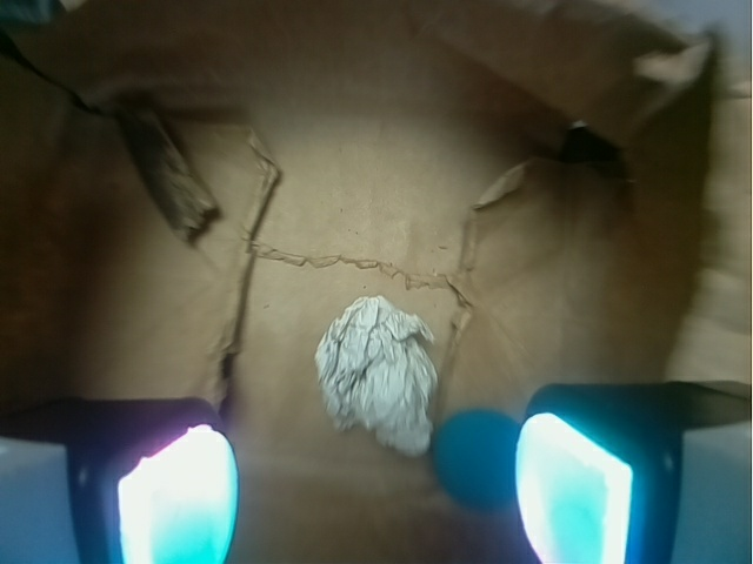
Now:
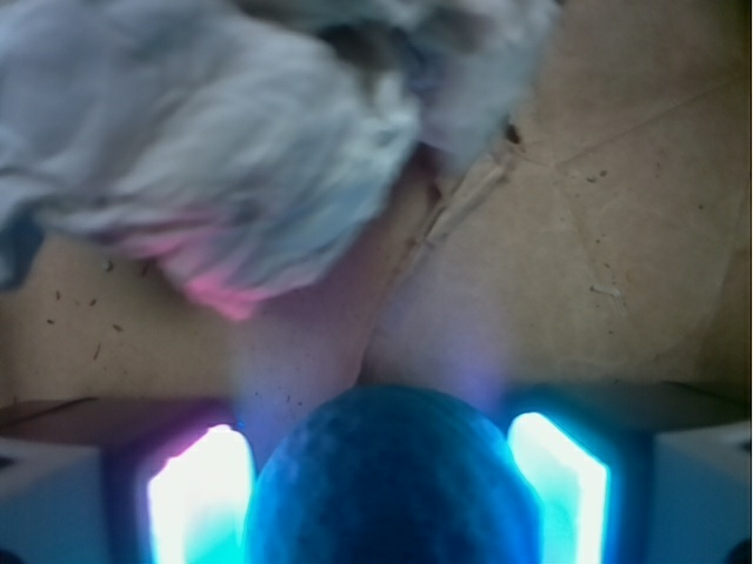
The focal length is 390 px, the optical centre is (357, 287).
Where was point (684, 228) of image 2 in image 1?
[539, 317]
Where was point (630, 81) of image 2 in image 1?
[504, 275]
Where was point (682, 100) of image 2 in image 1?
[526, 275]
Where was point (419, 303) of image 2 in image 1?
[451, 363]
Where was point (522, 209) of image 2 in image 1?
[478, 326]
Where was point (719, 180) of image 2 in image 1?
[549, 297]
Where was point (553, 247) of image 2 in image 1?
[491, 335]
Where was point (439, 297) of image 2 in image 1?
[457, 360]
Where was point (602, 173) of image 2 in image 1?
[502, 307]
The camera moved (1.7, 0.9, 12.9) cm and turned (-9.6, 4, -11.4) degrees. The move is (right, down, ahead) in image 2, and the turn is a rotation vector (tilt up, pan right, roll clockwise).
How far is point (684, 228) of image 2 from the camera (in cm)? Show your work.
Same point in image 1: (539, 317)
Lens distortion: too large to triangulate
Depth ~ 6.2 cm
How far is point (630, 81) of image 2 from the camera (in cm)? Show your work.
Same point in image 1: (504, 275)
Lens distortion: too large to triangulate
Depth ~ 5.8 cm
